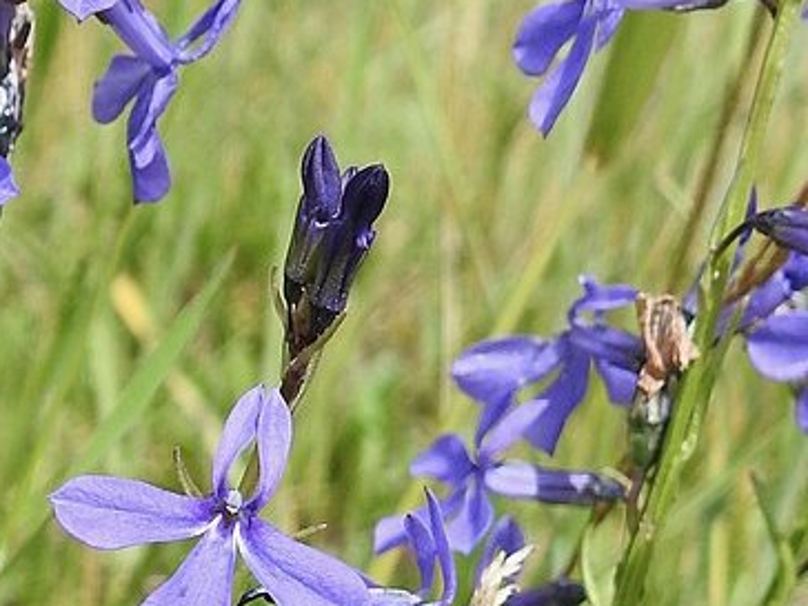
1. Tell me how far into the scene the dark purple bud located at 329,240 sits, measured from the camera. Answer in inches. Round it.
About 5 in.
